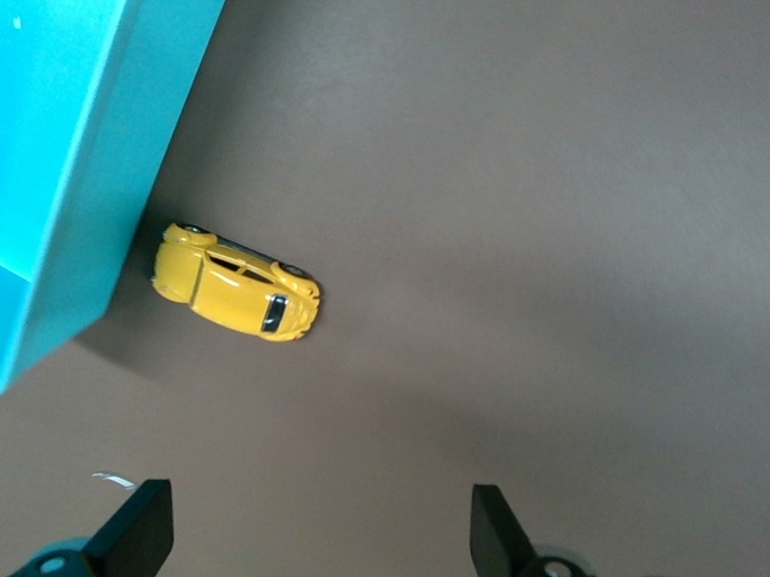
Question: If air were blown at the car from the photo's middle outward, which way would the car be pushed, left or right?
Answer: left

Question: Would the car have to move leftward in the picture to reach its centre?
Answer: no

